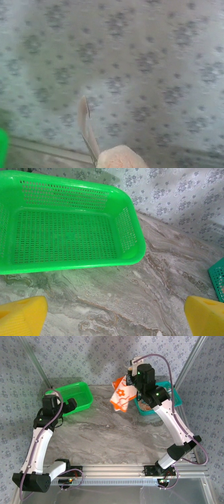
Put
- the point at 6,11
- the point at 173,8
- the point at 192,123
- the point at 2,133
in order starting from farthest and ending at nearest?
the point at 2,133, the point at 192,123, the point at 6,11, the point at 173,8

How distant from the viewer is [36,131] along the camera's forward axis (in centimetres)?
68.2

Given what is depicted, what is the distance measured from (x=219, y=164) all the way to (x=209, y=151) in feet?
0.150

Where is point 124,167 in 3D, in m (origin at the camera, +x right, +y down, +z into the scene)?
(0.004, 0.029, 0.090)

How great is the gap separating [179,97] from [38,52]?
0.296 m

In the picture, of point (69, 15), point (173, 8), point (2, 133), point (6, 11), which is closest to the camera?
point (173, 8)

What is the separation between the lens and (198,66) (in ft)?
1.492

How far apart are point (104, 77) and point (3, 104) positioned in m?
0.299

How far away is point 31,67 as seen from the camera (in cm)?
56.0

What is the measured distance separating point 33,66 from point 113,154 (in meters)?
0.495

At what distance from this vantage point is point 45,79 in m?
0.571

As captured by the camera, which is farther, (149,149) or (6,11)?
(149,149)

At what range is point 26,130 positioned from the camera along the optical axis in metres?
0.693

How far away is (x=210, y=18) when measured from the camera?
40.4cm

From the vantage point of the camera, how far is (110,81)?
52.6 centimetres

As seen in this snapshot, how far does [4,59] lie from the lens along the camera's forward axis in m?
0.569

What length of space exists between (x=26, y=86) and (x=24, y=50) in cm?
9.7

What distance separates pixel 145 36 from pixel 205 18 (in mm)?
102

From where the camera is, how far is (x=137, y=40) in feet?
1.508

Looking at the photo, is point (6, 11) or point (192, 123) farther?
point (192, 123)

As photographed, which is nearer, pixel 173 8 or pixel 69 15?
pixel 173 8

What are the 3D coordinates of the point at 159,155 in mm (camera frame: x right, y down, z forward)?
(113, 172, 612)

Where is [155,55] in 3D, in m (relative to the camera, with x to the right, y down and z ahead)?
(0.078, -0.051, 0.466)
